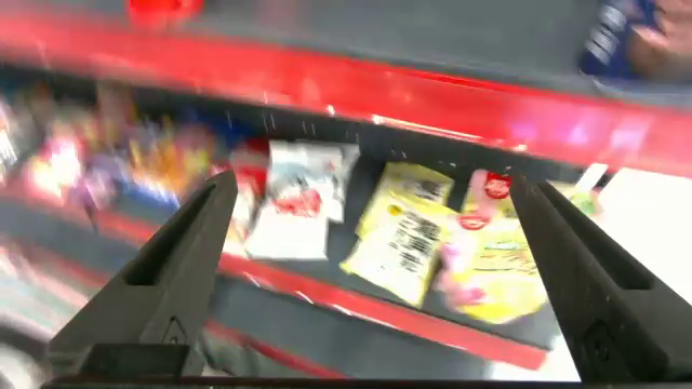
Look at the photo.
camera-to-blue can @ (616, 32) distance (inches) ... 7.4
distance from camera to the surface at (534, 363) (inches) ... 21.5
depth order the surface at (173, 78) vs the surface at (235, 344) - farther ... surface at (235, 344)
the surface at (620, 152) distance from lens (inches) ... 8.5
